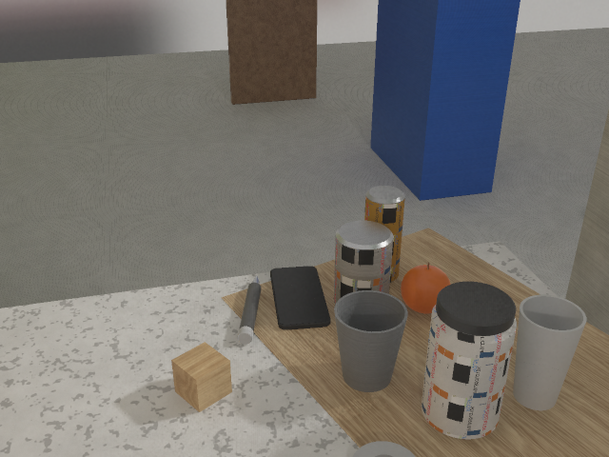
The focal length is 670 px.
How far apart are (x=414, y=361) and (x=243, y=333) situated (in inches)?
8.29

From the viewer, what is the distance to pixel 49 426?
2.329 feet

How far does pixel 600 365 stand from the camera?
2.615 feet

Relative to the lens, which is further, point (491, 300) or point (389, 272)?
point (389, 272)

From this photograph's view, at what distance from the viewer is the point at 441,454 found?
675 mm

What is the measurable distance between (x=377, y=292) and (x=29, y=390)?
0.41m

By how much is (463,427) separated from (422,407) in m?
0.05

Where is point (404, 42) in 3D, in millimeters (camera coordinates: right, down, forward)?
(410, -760, 2727)

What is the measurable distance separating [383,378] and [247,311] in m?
0.21

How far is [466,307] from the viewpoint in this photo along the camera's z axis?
25.34 inches

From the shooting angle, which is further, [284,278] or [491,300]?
[284,278]

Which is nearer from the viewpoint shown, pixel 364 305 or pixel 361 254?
pixel 364 305

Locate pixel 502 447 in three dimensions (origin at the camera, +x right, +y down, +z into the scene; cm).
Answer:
(20.3, 22.4, 68.4)

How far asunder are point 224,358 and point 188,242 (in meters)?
1.76

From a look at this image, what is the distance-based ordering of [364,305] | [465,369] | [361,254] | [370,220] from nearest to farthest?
1. [465,369]
2. [364,305]
3. [361,254]
4. [370,220]

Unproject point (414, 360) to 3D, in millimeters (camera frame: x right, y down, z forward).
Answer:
(132, 159, 804)

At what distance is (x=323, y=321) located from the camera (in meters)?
0.86

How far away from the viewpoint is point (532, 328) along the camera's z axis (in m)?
0.68

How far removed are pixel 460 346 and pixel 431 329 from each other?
4.0 centimetres

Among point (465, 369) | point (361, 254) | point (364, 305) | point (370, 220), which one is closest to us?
point (465, 369)

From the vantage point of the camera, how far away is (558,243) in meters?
2.47

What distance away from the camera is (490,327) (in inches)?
24.49

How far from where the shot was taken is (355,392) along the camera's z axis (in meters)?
0.75
